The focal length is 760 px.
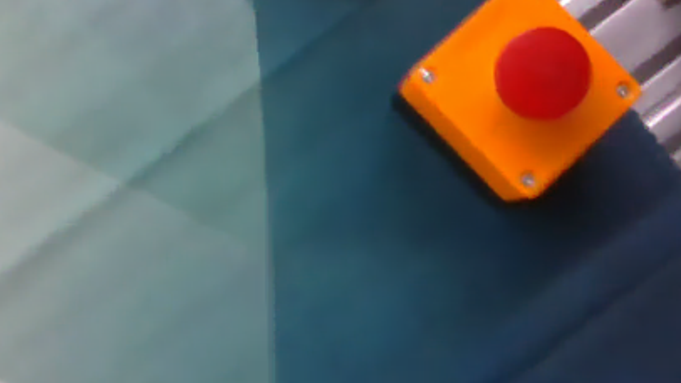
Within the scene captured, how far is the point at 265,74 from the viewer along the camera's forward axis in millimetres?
400

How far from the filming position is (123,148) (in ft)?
1.294

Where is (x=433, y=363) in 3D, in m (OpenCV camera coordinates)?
(0.049, 0.090, 0.403)

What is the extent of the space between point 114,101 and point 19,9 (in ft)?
0.230

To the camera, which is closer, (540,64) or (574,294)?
(540,64)

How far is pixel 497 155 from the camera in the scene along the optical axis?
13.79 inches

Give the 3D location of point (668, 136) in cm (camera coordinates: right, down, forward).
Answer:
(17.1, -2.9, 41.5)

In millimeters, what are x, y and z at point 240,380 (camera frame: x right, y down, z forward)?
(-53, 100, 396)

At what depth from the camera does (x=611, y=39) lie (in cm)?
41.5

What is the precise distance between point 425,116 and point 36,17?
21.1 cm

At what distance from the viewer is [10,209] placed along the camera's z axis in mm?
389

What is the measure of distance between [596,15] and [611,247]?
122 millimetres

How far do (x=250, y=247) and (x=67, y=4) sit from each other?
0.161m

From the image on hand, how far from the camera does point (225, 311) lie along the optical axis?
396mm

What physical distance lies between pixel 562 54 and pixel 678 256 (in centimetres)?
14.0

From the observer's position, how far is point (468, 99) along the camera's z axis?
1.135 ft

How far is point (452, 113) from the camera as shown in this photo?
345 millimetres

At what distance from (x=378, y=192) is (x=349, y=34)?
0.085m

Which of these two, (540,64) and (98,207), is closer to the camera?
(540,64)

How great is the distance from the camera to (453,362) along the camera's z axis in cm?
40.4
